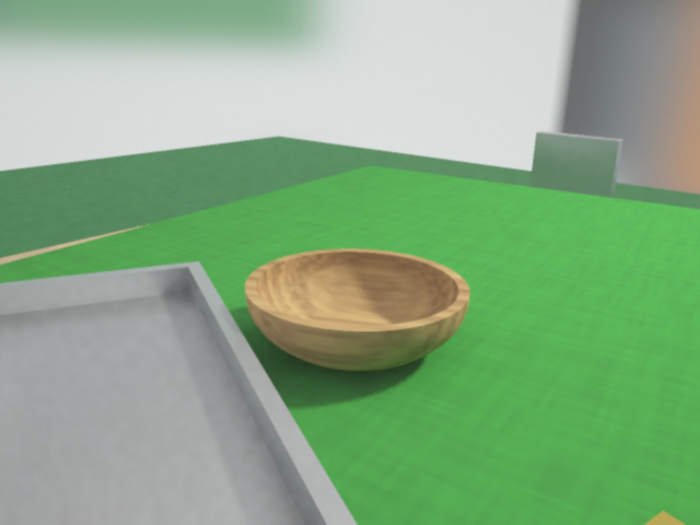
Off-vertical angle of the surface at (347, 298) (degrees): 51
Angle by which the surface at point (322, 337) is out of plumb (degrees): 6
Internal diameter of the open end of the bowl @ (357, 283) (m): 0.086
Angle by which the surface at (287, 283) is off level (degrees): 66
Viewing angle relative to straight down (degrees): 71
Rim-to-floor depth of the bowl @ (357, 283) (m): 0.025
